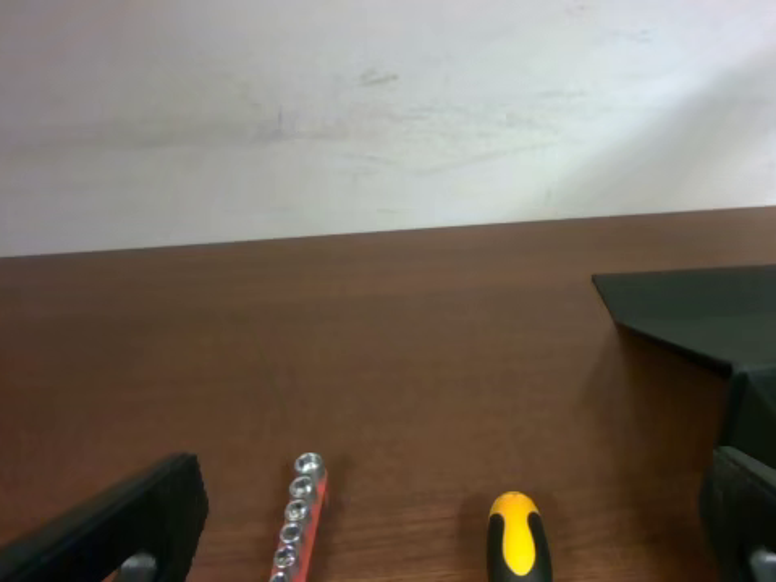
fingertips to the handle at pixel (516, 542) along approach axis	9.0 cm
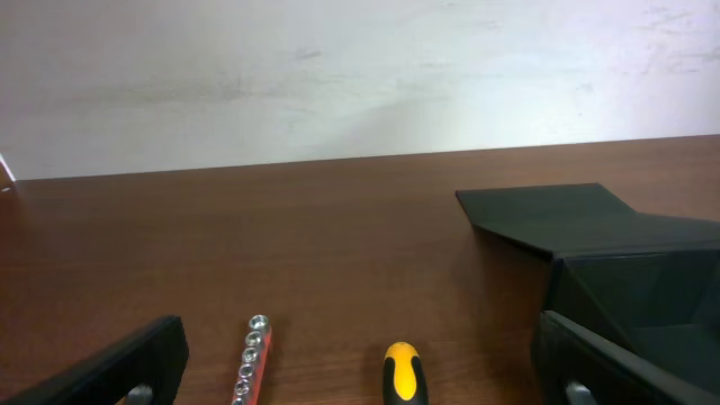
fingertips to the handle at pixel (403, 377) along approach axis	9.0 cm
